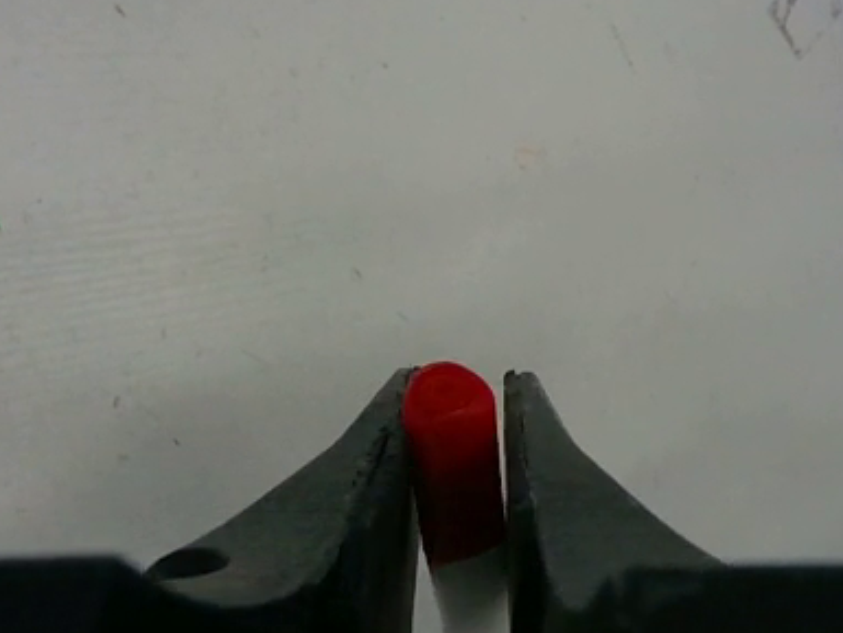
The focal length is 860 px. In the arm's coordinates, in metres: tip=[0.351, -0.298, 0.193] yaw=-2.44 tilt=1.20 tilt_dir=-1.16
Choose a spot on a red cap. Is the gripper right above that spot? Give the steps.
Red cap: pixel (449, 404)
Where the gripper would land: (174, 428)
Error right in the image ≈ -0.017 m (measured in the arm's xy plane; from this camera angle, the point appears right of the landing spot)
Error up in the image ≈ -0.004 m
Image right, in the arm's axes = (cos(yaw), sin(yaw)) = (cos(-2.44), sin(-2.44)) = (-0.764, -0.645)
Image up, in the arm's axes = (-sin(yaw), cos(yaw)) = (0.645, -0.764)
Move = error right × image right + error up × image up = -0.017 × (-0.764, -0.645) + (-0.004) × (0.645, -0.764) = (0.010, 0.014) m
New position = tip + move = (0.351, -0.298) + (0.010, 0.014) = (0.361, -0.284) m
Length of the move = √(0.010² + 0.014²) = 0.017 m
Lined up (within 0.02 m)? 0.017 < 0.02, so yes
